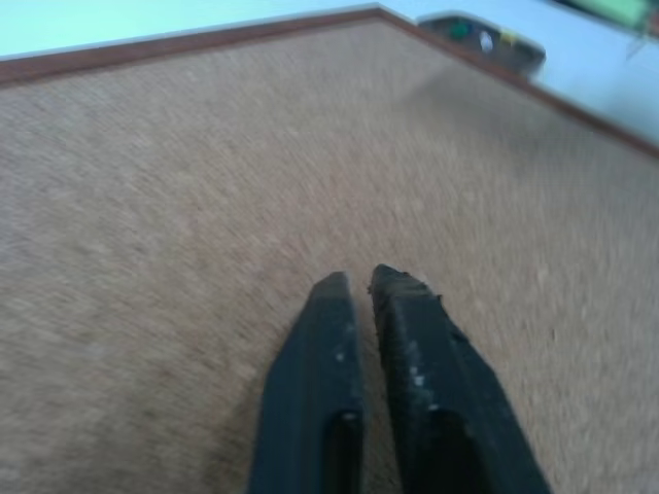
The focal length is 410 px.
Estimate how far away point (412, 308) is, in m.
0.073
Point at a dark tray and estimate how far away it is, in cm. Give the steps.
Pixel: (520, 57)
Endpoints: (433, 19), (540, 65)
Span in the image = sqrt((540 - 433)^2 + (65 - 19)^2) = 116 px
Physical span ≈ 8.8 cm
Depth = focal length * physical span / span in the image = 410 * 8.8 / 116 = 31.1 cm
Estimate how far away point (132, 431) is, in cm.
8.0
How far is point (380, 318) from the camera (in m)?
0.079
